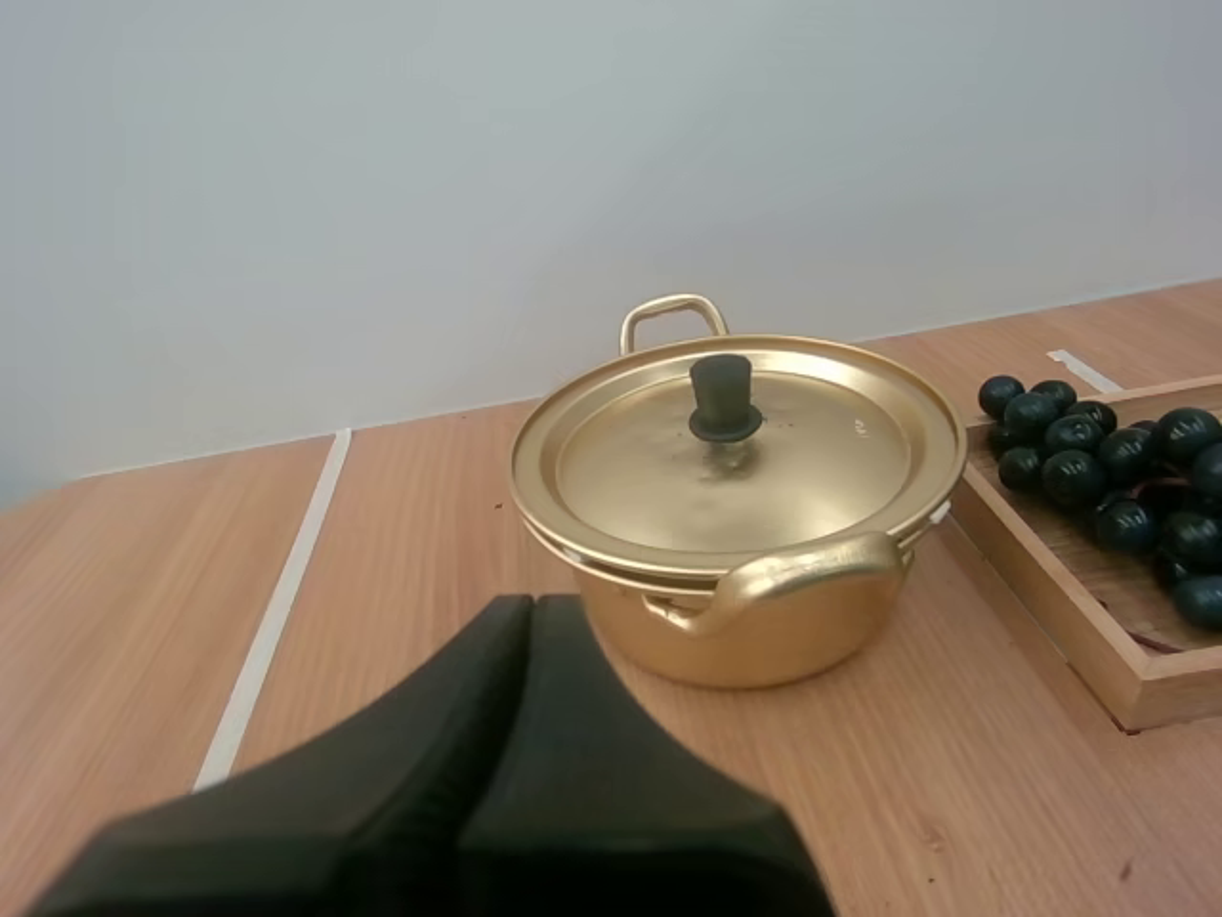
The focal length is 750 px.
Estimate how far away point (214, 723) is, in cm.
29.5
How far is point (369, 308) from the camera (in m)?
0.454
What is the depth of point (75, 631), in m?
0.356
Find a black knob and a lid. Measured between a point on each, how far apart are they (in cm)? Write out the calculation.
Black knob: at (722, 419), depth ~ 27.7 cm
Lid: at (676, 463), depth ~ 27.1 cm
Offset in the image plane ~ 2.4 cm
Depth offset = 27.7 - 27.1 = 0.6 cm
Distance = sqrt(offset in the image plane**2 + depth offset**2) = sqrt(2.4**2 + 0.6**2) = 2.5 cm
